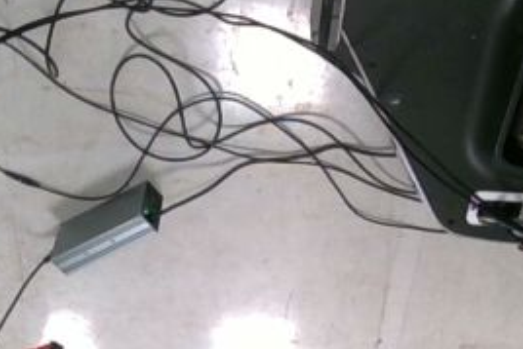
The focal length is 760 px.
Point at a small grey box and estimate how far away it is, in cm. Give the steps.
Location: (129, 215)
Edge pixels: (50, 254), (161, 200)
Size in pixels = √((161 − 50)² + (254 − 200)²) = 123 px
Real size ≈ 21.8 cm
Depth = focal length × real size ÷ size in pixels = 760 × 21.8 ÷ 123 = 134.7 cm
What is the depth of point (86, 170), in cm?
135.2
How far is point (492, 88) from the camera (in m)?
0.897
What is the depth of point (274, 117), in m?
1.294
